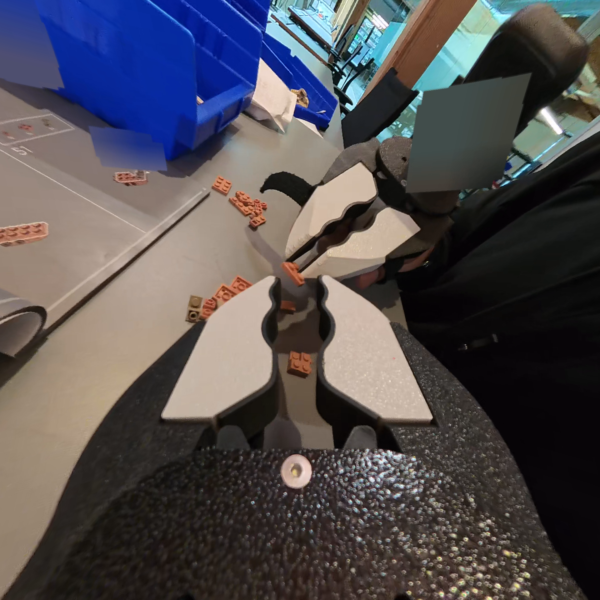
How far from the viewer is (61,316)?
12.8 cm

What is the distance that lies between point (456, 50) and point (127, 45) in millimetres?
5324

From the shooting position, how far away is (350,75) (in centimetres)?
388.7

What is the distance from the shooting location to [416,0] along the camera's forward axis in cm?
432.3

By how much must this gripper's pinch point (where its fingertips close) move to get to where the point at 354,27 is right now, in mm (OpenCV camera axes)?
(848, -4231, 3769)

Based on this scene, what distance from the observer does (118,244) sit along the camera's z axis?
16.7cm

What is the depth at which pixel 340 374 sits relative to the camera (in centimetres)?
7.3

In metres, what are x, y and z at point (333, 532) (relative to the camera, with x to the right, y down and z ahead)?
(0.005, 0.038, 0.042)

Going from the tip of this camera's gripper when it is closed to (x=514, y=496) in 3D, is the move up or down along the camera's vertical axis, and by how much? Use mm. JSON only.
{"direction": "down", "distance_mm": 49}

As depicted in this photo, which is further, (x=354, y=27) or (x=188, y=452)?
(x=354, y=27)

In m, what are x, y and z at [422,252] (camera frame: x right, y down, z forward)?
(0.083, -0.032, 0.171)

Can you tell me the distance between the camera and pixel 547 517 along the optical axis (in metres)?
0.176

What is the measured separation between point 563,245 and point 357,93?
476.5 centimetres

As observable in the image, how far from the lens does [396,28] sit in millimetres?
4319

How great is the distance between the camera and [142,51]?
0.593 ft

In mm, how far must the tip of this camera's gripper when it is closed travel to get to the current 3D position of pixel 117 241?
126

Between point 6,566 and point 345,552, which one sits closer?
point 345,552

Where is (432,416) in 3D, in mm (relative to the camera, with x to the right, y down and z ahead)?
(33, 29, 63)

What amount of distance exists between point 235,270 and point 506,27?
0.678ft

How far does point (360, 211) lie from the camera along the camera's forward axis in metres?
0.177

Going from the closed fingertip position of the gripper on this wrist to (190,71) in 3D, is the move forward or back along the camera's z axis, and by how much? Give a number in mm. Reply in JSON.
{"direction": "forward", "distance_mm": 41}

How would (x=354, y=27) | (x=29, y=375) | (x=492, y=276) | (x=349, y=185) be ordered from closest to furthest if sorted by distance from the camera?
(x=29, y=375)
(x=349, y=185)
(x=492, y=276)
(x=354, y=27)

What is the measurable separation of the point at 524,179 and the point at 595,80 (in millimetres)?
5591

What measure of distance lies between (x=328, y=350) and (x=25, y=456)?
12.8 centimetres

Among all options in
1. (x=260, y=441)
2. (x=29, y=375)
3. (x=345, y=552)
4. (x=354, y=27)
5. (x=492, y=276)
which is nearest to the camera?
(x=345, y=552)

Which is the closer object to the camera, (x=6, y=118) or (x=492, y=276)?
(x=6, y=118)

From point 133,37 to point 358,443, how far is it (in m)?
0.278
